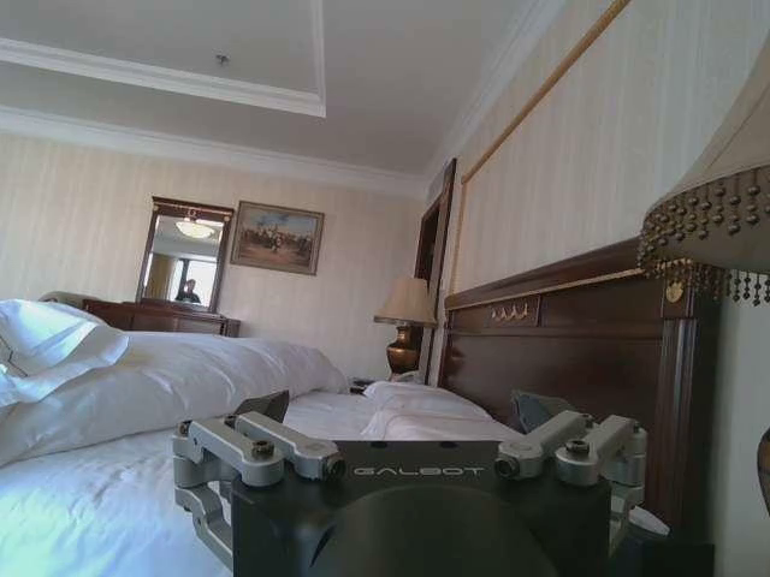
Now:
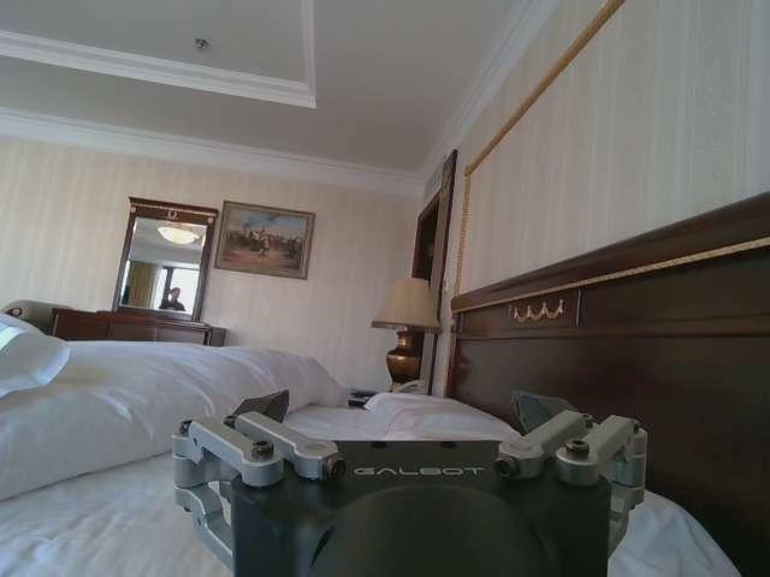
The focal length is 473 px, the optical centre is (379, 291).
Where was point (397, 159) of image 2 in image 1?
[402, 163]
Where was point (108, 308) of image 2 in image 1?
[132, 299]
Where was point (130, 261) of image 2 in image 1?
[152, 255]
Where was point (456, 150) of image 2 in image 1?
[455, 159]
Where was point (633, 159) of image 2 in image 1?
[584, 188]
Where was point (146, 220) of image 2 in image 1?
[167, 218]
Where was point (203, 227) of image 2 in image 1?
[220, 225]
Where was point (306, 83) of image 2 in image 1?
[317, 94]
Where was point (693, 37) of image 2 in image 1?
[627, 94]
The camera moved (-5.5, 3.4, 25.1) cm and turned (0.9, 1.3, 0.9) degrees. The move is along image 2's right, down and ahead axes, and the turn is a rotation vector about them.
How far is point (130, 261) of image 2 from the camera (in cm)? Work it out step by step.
Same point in image 1: (152, 255)
Lens distortion: small
Without the rotation = (152, 255) rotated by (-0.9, -1.3, -0.9) degrees = (138, 266)
Parallax in x = 138 - 130 = 8 px, too small to triangulate
Estimated depth ≈ 383.4 cm
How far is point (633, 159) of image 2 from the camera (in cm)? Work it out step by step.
Same point in image 1: (584, 188)
Lens distortion: small
Without the rotation = (584, 188) rotated by (-0.9, -1.3, -0.9) degrees = (569, 194)
Parallax in x = 569 - 633 = -64 px
Pixels from centre = 569 - 379 = 190 px
Depth = (focal length × move right - pixels from centre × move ahead) / parallax = (473 × (-5.5) - 190 × 25.1) / (-64) = (-2601.5 - 4769) / (-64) = -7370.5 / (-64) = 115.2 cm
